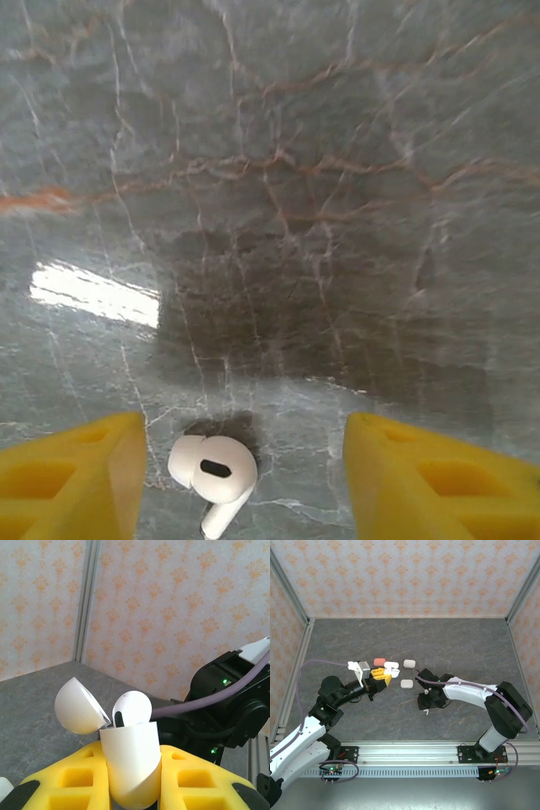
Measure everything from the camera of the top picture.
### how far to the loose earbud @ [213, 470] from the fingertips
19 mm

